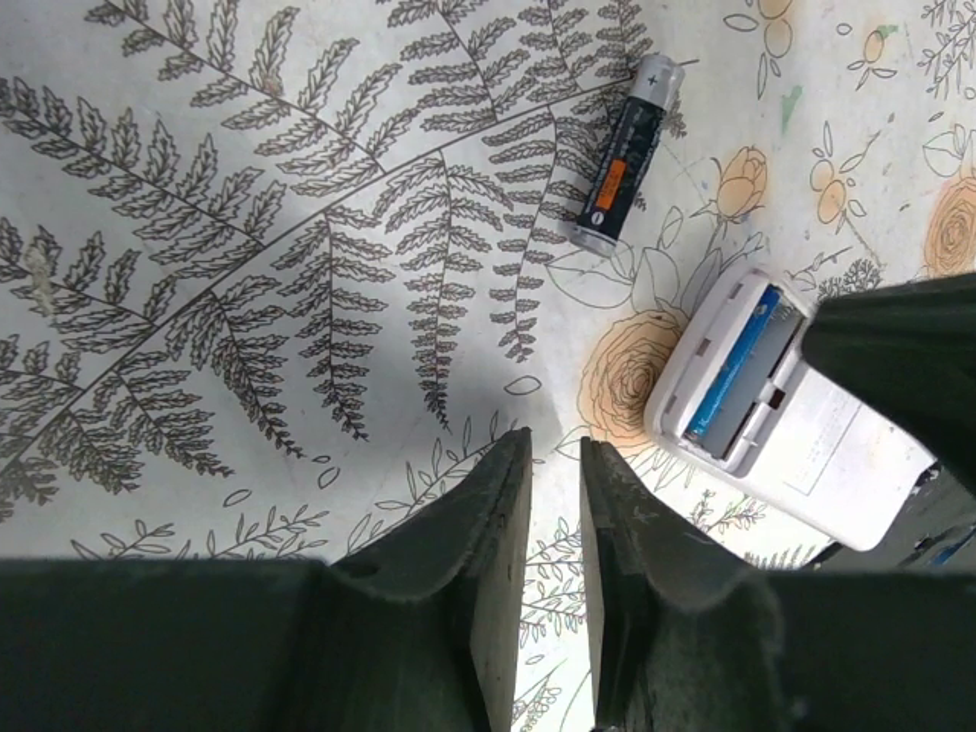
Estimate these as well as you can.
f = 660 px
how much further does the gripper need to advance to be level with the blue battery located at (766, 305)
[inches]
1.5in
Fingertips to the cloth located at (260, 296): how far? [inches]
2.8in
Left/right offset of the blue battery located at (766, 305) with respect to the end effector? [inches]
Right: 2.1in
